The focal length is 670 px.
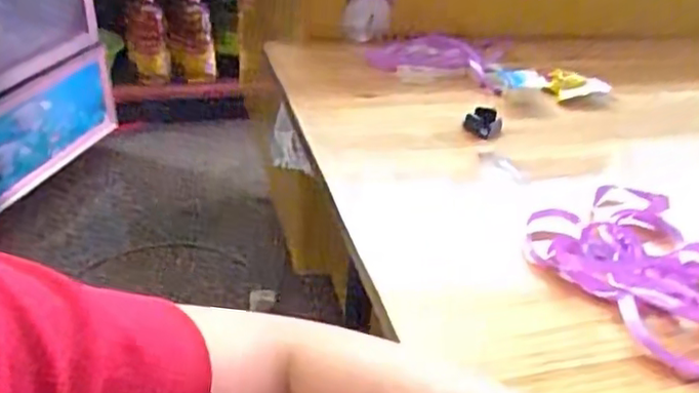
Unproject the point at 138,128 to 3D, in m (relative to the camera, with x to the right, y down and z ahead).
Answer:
(-0.678, -0.218, 2.180)

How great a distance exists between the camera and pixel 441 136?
0.673 metres

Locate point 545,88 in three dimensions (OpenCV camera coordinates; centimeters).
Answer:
(22.3, -12.2, 75.6)

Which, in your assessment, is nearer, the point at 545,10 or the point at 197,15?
the point at 545,10

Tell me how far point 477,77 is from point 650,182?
0.762 feet

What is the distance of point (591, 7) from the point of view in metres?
1.087

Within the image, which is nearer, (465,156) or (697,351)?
(697,351)

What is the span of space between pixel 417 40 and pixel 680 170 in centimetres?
36.5

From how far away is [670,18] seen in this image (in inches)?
44.28

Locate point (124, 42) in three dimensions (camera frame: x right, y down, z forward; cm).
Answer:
(-82.4, -56.4, 248.9)

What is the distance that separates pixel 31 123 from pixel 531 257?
4.966ft

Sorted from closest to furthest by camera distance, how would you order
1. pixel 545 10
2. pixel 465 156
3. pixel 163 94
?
pixel 465 156 < pixel 545 10 < pixel 163 94

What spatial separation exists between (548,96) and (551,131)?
0.082 m

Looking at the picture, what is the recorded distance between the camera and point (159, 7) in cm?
236.3

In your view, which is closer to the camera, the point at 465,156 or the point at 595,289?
the point at 595,289

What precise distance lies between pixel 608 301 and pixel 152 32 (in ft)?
7.290

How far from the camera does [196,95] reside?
219.0 cm

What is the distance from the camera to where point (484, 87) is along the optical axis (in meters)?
0.776

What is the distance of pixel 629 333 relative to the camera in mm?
428

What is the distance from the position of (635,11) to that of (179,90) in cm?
147.4

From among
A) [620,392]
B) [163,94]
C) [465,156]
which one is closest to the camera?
[620,392]

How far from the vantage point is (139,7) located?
2.399 meters

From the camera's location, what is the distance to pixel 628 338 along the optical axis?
426 millimetres
